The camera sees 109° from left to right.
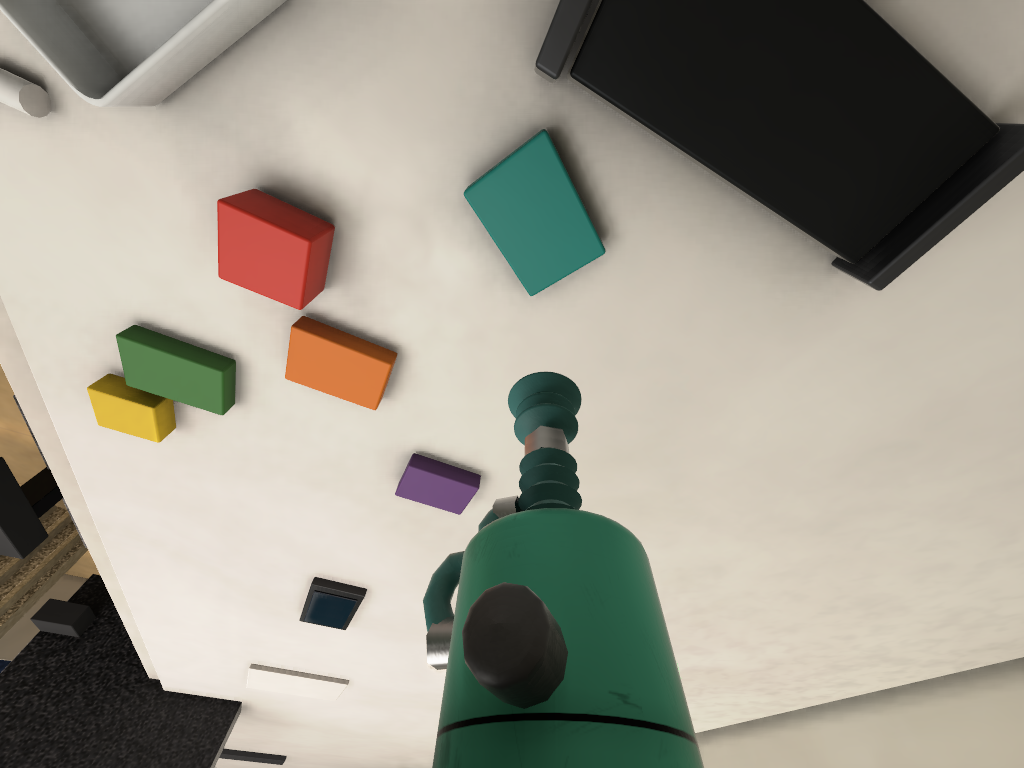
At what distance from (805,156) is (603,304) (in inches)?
5.05

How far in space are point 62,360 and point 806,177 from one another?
56.1cm

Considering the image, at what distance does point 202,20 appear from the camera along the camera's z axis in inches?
6.08

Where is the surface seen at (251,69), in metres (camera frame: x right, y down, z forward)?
(-0.136, -0.164, 0.190)

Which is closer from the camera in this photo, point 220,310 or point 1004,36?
point 1004,36

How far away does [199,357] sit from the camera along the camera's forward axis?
0.29m

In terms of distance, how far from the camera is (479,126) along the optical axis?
0.662 feet

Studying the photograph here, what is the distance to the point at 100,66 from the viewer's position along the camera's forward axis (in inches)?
7.18

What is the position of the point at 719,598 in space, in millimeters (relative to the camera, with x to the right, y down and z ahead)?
(308, 318, 541)

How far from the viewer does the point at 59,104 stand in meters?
0.20

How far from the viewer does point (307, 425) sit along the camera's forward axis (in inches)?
13.77

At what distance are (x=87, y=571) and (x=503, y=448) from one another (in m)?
3.81

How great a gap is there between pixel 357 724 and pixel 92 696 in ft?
2.28

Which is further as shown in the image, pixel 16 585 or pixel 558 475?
pixel 16 585

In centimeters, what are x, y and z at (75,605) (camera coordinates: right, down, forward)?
(-116.8, 59.3, 97.5)

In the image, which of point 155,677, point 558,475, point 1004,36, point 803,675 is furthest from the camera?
point 155,677

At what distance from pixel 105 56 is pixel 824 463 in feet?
1.94

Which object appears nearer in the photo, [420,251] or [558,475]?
[558,475]

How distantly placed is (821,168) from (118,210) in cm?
41.8

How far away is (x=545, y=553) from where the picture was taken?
6.2cm

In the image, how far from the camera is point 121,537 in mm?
494

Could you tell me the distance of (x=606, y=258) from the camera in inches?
9.57

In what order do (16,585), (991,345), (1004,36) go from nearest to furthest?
(1004,36), (991,345), (16,585)
